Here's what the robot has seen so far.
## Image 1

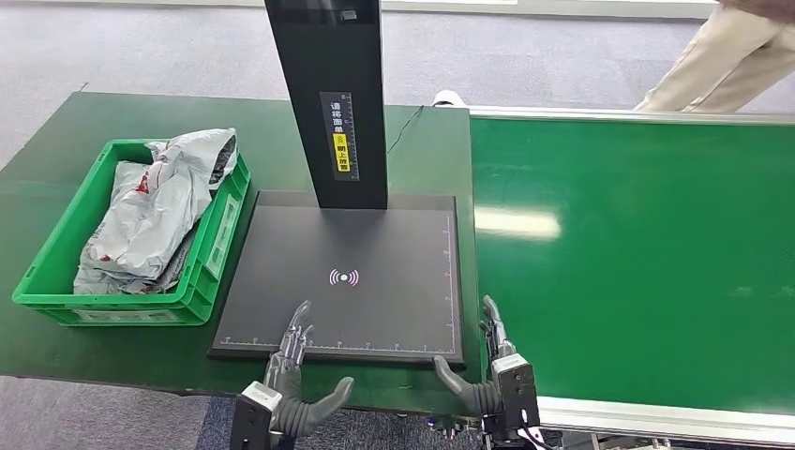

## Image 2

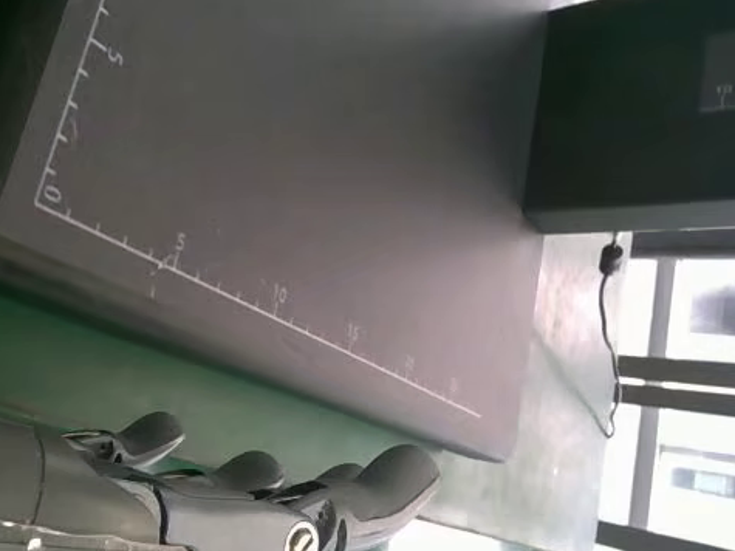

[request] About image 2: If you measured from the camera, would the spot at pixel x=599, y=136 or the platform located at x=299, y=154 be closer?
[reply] The platform located at x=299, y=154
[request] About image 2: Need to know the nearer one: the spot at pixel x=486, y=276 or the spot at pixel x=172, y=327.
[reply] The spot at pixel x=172, y=327
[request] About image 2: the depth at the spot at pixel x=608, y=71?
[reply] 43.0 centimetres
